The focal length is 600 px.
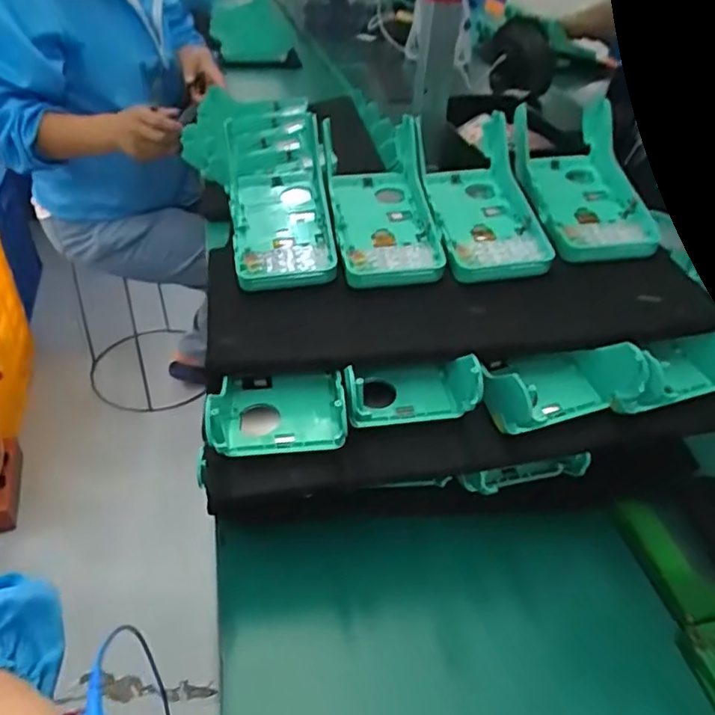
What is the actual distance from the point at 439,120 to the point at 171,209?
0.59 m

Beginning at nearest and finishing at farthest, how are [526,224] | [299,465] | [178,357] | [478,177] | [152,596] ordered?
[299,465], [526,224], [478,177], [152,596], [178,357]

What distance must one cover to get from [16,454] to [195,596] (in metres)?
0.67

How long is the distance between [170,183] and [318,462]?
3.002 ft

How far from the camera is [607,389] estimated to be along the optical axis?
14.85 inches

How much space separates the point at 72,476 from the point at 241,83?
0.98m

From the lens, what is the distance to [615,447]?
0.39 metres

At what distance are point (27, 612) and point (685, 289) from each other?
0.46 m

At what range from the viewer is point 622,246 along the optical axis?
444mm

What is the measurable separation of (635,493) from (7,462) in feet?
4.37

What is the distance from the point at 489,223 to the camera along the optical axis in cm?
48.8

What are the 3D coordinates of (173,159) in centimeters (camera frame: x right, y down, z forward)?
(-32.8, -35.3, 106.2)

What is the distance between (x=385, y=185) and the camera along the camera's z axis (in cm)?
53.9

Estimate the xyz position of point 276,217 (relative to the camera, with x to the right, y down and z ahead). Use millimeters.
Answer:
(-69, -120, 507)

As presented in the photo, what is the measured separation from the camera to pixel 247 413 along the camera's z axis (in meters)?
0.40

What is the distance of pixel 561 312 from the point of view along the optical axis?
0.40 meters

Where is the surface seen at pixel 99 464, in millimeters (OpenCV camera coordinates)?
(-572, 238, 1322)

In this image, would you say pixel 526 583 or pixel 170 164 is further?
pixel 170 164

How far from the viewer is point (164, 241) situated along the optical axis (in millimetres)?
1242

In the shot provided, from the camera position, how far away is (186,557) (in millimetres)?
1016

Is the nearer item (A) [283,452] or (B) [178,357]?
(A) [283,452]

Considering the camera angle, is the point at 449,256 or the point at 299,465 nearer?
the point at 299,465

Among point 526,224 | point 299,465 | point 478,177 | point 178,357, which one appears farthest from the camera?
point 178,357
